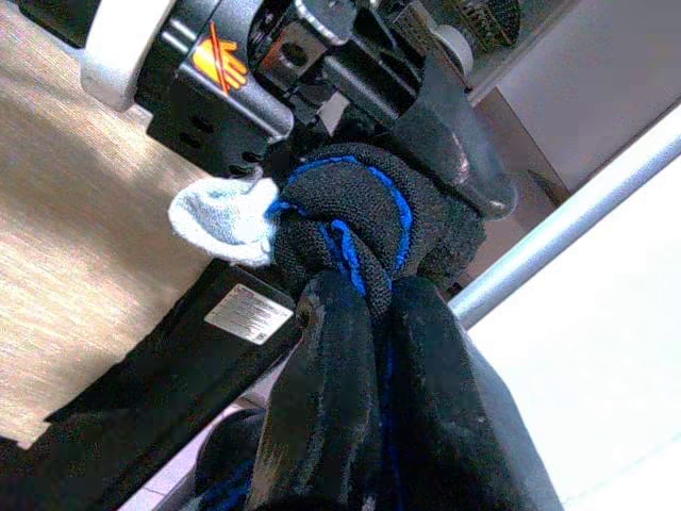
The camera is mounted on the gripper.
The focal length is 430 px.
What's the distance from my viewpoint to the sock at x=351, y=218?
around 9.6 cm
Quick sanity check: point x=200, y=113 more than 20 cm out from the camera?
no
Distance of point x=281, y=264 from camera < 6.5 cm?
no
What's the distance to point x=384, y=49 from the camera position?
around 10.5 cm
From this vantage point, how far off is point x=63, y=86?
around 25.2 cm
what depth is point x=120, y=198 at
around 28.3 cm
Camera distance of point x=79, y=275?
around 29.6 cm
